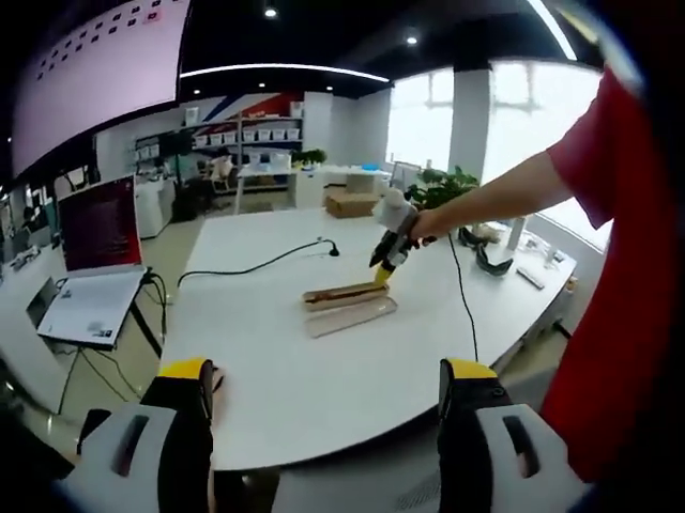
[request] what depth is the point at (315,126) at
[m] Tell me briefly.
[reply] Looks like 5.33 m.
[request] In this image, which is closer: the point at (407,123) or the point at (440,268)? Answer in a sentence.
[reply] The point at (440,268) sits closer.
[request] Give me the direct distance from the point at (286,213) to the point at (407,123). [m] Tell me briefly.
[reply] 3.83 m or so.
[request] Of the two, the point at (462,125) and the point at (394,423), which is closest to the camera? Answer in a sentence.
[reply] The point at (394,423) is in front.
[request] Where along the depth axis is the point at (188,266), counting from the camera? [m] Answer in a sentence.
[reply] It's 0.68 m away.
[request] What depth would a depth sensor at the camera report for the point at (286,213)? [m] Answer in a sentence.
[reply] The point at (286,213) sits about 1.22 m away.
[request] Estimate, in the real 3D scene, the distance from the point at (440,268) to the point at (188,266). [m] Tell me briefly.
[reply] Best guess: 0.90 m.
